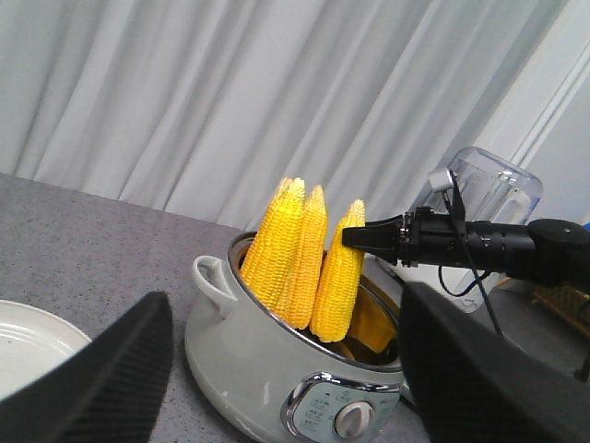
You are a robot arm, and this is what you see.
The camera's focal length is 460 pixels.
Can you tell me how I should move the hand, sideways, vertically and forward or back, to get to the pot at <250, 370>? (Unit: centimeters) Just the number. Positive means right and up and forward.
(-2.7, -22.7, 23.6)
